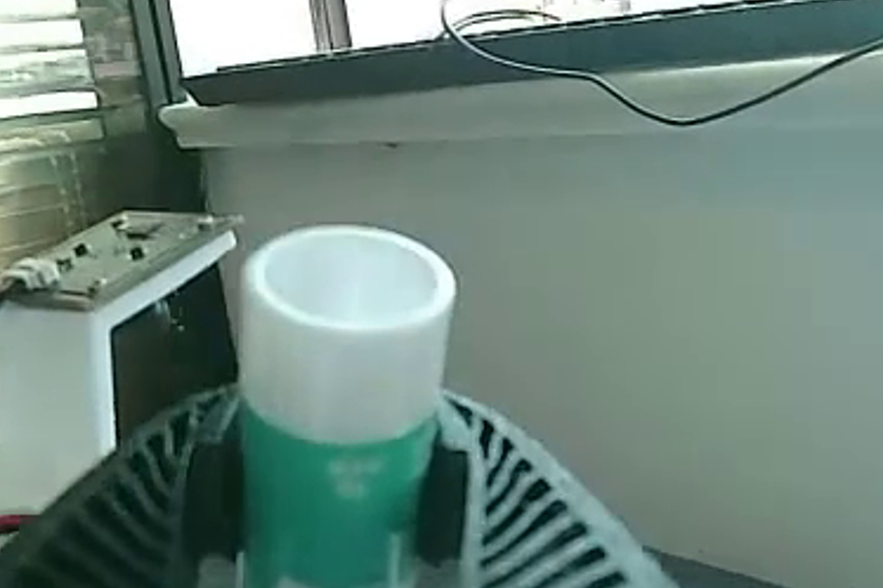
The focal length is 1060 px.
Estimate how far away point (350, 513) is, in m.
0.111
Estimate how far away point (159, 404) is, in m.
0.803
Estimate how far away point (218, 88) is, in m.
0.691
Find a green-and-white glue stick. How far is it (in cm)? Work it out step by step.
Location: (319, 379)
Edge pixels: (247, 502), (417, 503)
Apparent size = sqrt((417 - 247)^2 + (503 - 502)^2) = 170 px
Real size: about 1.8 cm
Distance from the camera = focal length * real size / apparent size = 1060 * 1.8 / 170 = 11.2 cm
